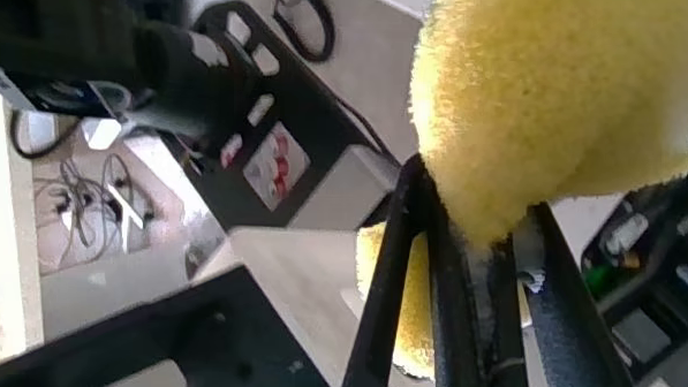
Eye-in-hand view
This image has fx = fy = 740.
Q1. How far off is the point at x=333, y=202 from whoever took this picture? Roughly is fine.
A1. Maybe 59 centimetres.

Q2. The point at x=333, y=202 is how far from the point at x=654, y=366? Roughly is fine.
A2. About 59 centimetres.

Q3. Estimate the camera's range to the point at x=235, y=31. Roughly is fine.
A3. It's roughly 68 centimetres from the lens.

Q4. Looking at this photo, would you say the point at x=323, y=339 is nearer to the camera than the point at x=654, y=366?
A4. yep

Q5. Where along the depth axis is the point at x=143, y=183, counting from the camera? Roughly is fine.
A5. The camera is 290 centimetres from the point at x=143, y=183.

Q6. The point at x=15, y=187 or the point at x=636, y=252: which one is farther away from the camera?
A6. The point at x=15, y=187, I'd say.

